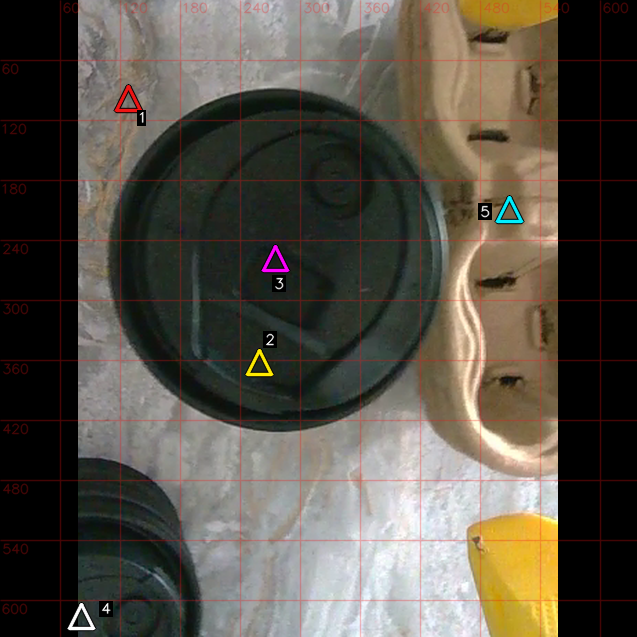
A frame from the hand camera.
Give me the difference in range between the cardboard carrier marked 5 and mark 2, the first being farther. Close to 0.087 meters.
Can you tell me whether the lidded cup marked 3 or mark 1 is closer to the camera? Going with the lidded cup marked 3.
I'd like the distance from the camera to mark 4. Somewhere near 0.174 meters.
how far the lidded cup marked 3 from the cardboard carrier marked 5 I'd say 0.124 meters.
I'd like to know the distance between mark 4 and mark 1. It comes to 0.198 meters.
